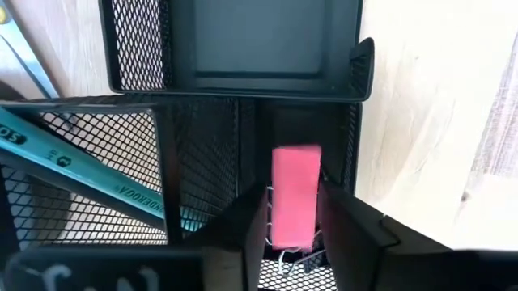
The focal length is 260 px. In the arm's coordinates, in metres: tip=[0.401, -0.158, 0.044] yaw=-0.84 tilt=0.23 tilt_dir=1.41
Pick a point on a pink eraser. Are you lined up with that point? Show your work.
Pink eraser: pixel (295, 190)
Where the gripper would land: (285, 193)
Error right in the image ≈ 0.005 m
Error up in the image ≈ 0.005 m
Image right, in the arm's axes = (cos(yaw), sin(yaw)) = (cos(-0.84), sin(-0.84)) = (0.667, -0.745)
Image up, in the arm's axes = (-sin(yaw), cos(yaw)) = (0.745, 0.667)
Move = error right × image right + error up × image up = 0.005 × (0.667, -0.745) + 0.005 × (0.745, 0.667) = (0.007, 0.000) m
Target = tip + move = (0.401, -0.158) + (0.007, 0.000) = (0.408, -0.158) m
Length of the move = √(0.007² + 0.000²) = 0.007 m
Lined up (within 0.02 m)? 0.007 < 0.02, so yes
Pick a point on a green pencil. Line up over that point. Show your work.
Green pencil: pixel (81, 175)
Where the gripper would land: (285, 193)
Error right in the image ≈ -0.054 m
Error up in the image ≈ 0.019 m
Image right, in the arm's axes = (cos(yaw), sin(yaw)) = (cos(-0.84), sin(-0.84)) = (0.667, -0.745)
Image up, in the arm's axes = (-sin(yaw), cos(yaw)) = (0.745, 0.667)
Move = error right × image right + error up × image up = -0.054 × (0.667, -0.745) + 0.019 × (0.745, 0.667) = (-0.022, 0.053) m
Target = tip + move = (0.401, -0.158) + (-0.022, 0.053) = (0.379, -0.105) m
Length of the move = √((-0.022)² + 0.053²) = 0.057 m
Already lined up (within 0.02 m)? 0.057 ≥ 0.02, so no
